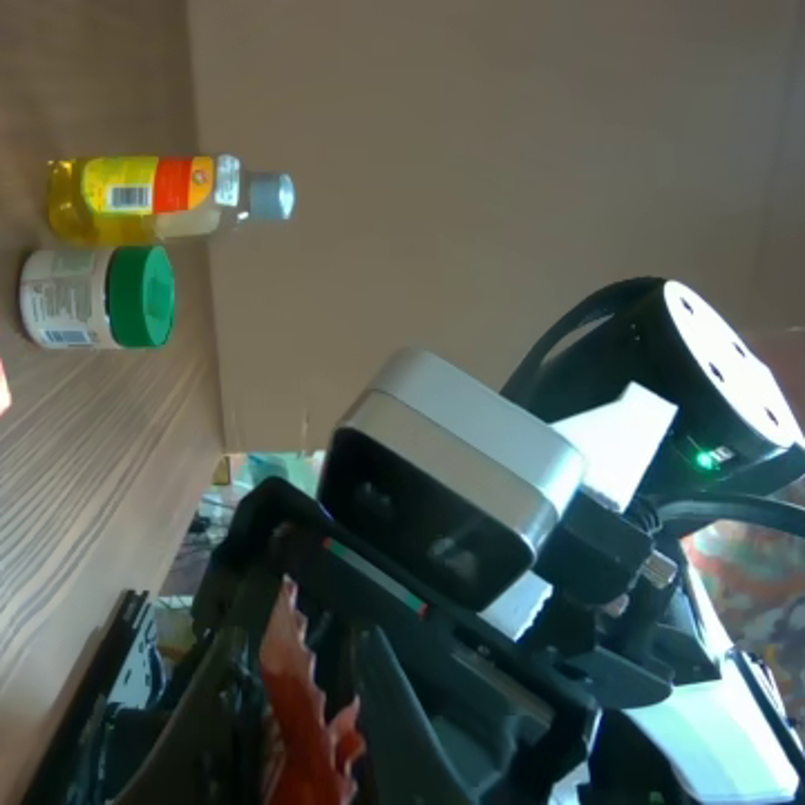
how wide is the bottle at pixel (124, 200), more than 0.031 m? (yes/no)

yes

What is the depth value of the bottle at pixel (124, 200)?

~0.482 m

